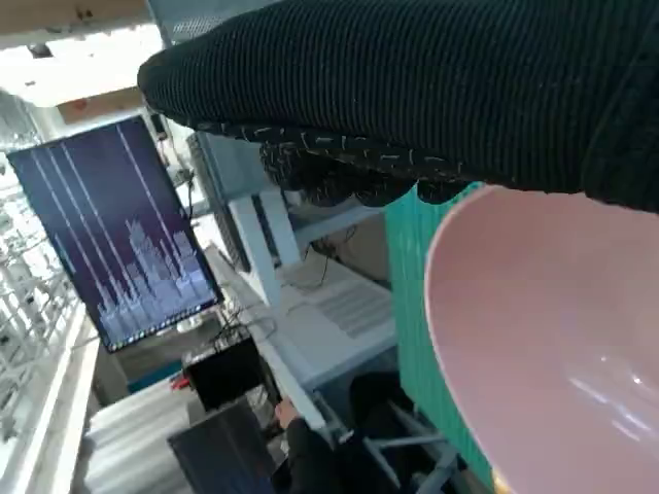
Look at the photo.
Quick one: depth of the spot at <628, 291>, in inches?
~7.5 in.

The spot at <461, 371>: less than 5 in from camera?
Nope.

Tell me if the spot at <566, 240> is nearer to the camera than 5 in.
Nope.

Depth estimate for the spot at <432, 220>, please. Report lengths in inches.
~15.3 in.

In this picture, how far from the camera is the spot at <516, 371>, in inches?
~9.2 in.

